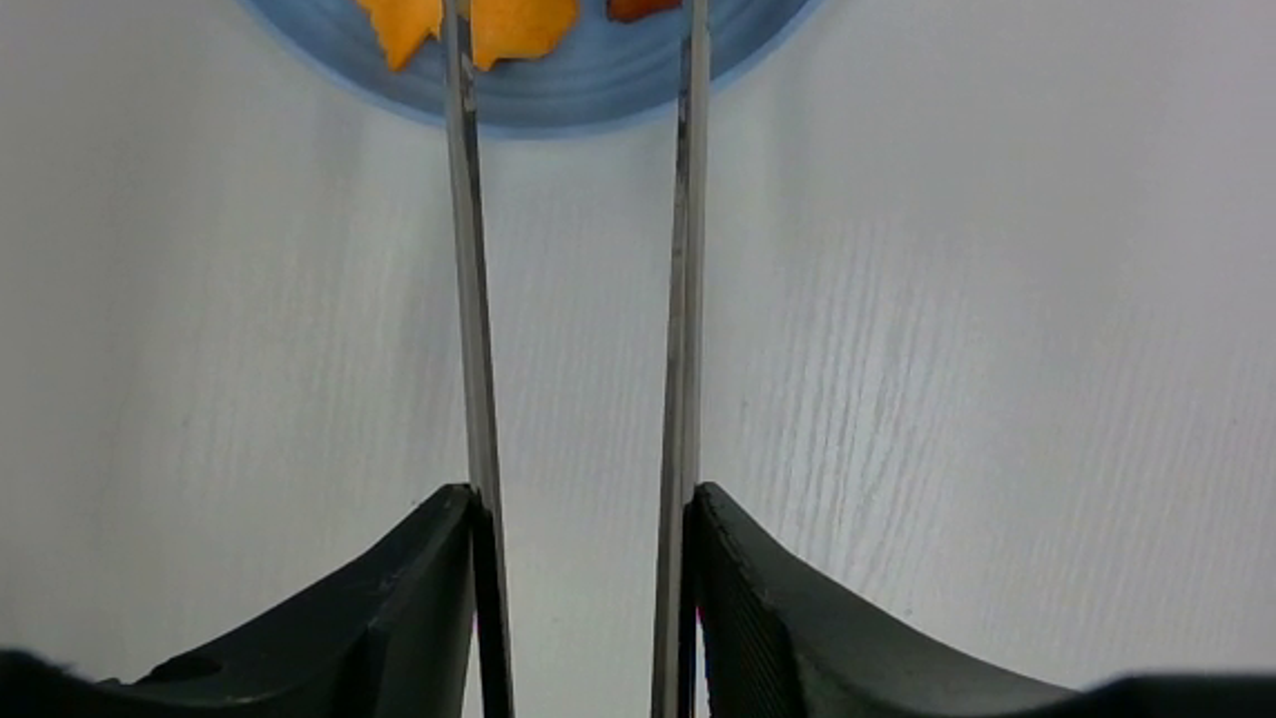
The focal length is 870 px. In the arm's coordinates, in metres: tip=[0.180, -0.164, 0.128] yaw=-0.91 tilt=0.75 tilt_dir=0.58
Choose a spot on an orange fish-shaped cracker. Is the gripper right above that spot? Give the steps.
Orange fish-shaped cracker: at (525, 7)
Where the gripper would land: (552, 408)
Gap right in the picture ≈ -0.007 m
Gap up in the picture ≈ 0.111 m
Picture right, in the arm's axes = (cos(yaw), sin(yaw)) = (cos(-0.91), sin(-0.91)) = (0.614, -0.790)
Picture up, in the arm's axes = (-sin(yaw), cos(yaw)) = (0.790, 0.614)
Move = gap right * picture right + gap up * picture up = -0.007 * (0.614, -0.790) + 0.111 * (0.790, 0.614) = (0.083, 0.074) m
New position = tip + move = (0.180, -0.164) + (0.083, 0.074) = (0.263, -0.090) m
Distance to move = sqrt(0.083^2 + 0.074^2) = 0.111 m
Lined up (within 0.02 m)? 0.111 >= 0.02, so no
